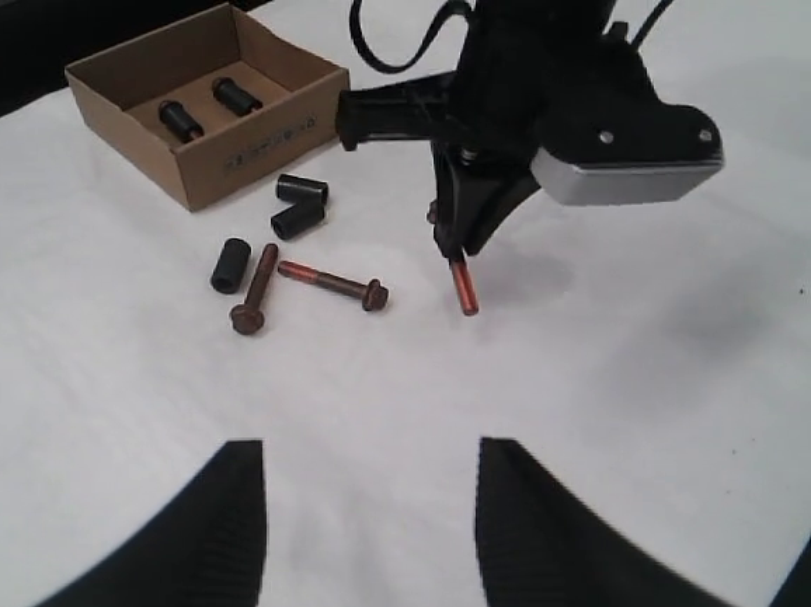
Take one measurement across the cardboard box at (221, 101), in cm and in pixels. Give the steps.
Real size ≈ 16.6 cm
Endpoints: (113, 145), (326, 60)
Size in pixels = √((326 - 113)² + (145 - 60)²) = 229 px
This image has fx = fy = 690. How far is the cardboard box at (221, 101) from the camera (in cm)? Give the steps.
Distance from the camera = focal length × real size / size in pixels = 690 × 16.6 / 229 = 50.0 cm
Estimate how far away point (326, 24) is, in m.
0.652
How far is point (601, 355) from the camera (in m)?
0.407
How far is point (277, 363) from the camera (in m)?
0.392
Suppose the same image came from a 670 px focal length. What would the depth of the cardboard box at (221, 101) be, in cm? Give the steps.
Distance from the camera = focal length × real size / size in pixels = 670 × 16.6 / 229 = 48.6 cm
